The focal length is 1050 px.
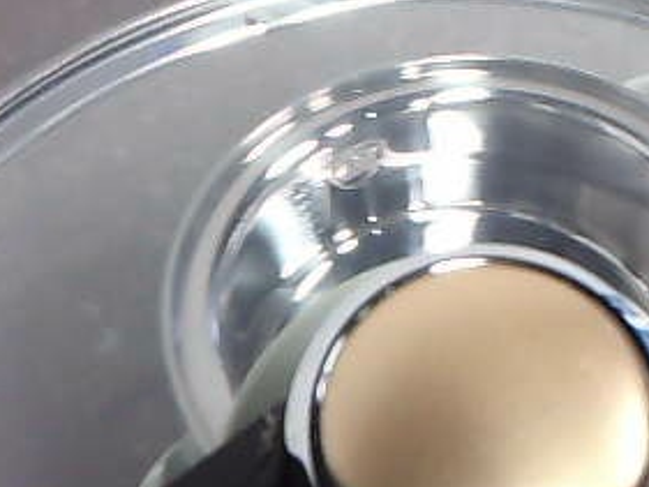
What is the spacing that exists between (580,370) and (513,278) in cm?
1.3

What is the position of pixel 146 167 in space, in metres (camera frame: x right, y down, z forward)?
(-0.099, -0.043, 0.613)

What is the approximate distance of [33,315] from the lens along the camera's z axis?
1.859 ft

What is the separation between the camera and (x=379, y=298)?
11.9 cm

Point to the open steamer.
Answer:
(495, 171)

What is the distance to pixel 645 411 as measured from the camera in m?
0.11

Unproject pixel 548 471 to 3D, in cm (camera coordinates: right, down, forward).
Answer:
(2.3, 2.4, 10.6)

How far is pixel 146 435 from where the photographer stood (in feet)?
1.72

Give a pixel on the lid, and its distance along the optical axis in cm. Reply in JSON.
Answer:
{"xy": [31, 261], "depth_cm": 58.4}

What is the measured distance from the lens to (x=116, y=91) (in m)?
0.21

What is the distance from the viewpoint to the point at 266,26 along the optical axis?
0.730 feet

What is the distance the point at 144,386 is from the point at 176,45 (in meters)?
0.35

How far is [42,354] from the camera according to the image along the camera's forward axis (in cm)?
55.3

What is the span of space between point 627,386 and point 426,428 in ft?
0.07

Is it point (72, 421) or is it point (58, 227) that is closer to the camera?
point (72, 421)

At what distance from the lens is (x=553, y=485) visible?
10.6 cm
